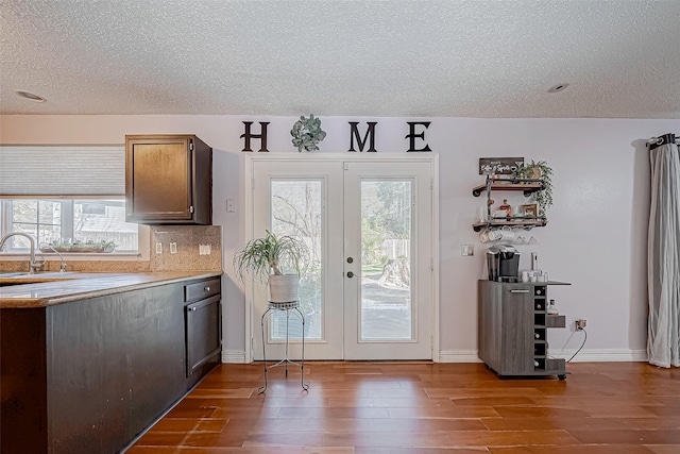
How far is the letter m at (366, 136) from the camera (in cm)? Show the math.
Endpoints: (367, 121), (367, 152)
True size ≈ 30.1 cm
Size in pixels = 152 - 121 = 31 px
Focal length ≈ 340 px
Depth = focal length · true size / size in pixels = 340 · 30.1 / 31 = 330.1 cm
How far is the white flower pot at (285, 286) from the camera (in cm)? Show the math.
Endpoints: (268, 287), (299, 287)
True size ≈ 25.2 cm
Size in pixels = 299 - 268 = 31 px
Depth = focal length · true size / size in pixels = 340 · 25.2 / 31 = 276.4 cm
